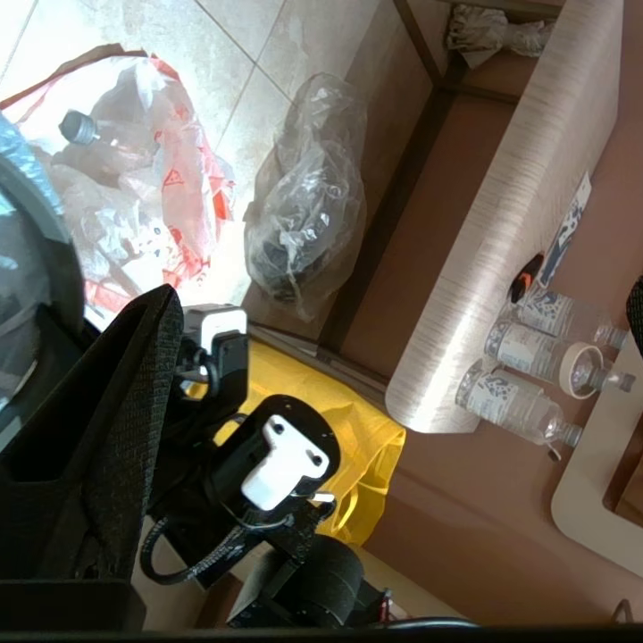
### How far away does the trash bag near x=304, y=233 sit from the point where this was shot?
85 centimeters.

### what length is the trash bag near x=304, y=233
37 centimeters.

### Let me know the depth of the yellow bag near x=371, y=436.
83 centimeters.

